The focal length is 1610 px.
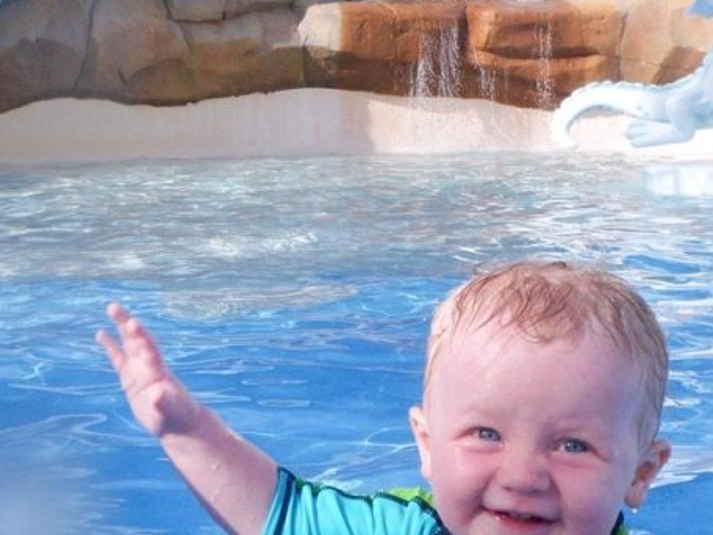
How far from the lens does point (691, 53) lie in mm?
13395

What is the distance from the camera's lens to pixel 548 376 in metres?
1.72

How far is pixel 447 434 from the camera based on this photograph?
1772mm

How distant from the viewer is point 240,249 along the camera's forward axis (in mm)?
6924

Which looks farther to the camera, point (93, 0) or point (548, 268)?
point (93, 0)

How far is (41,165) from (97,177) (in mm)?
1522

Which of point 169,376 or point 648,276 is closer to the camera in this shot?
point 169,376

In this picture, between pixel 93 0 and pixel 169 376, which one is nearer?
pixel 169 376

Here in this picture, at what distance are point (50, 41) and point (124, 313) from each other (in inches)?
451

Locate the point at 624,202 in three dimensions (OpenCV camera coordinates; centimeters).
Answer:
(141, -34, 877)

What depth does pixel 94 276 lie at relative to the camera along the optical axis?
20.3 ft

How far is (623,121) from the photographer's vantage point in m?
13.2

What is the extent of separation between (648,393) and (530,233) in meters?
5.57

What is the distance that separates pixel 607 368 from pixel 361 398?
8.63 feet

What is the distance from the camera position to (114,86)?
13.4m

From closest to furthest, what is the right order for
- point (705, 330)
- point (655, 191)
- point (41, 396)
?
point (41, 396), point (705, 330), point (655, 191)

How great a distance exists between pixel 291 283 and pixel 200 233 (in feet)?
4.96

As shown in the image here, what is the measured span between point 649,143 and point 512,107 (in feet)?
14.8

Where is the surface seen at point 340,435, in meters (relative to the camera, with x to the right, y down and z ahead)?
(-0.04, 0.42, 3.99)

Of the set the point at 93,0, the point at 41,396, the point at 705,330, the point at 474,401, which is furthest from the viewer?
the point at 93,0

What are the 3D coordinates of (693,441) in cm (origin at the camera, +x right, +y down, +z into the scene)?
(79, 41, 389)

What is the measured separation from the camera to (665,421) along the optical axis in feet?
13.4

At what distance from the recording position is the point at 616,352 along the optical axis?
1742 millimetres
